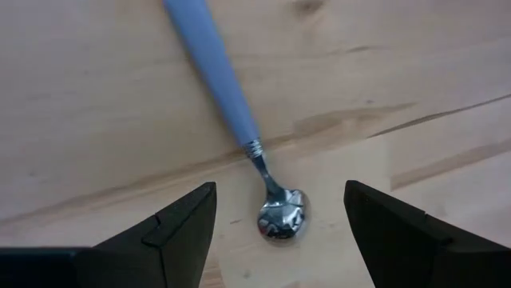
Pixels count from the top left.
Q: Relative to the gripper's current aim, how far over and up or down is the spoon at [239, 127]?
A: Left by 0.8 inches and up by 0.7 inches
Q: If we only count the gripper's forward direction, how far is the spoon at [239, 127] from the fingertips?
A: Approx. 1.4 inches
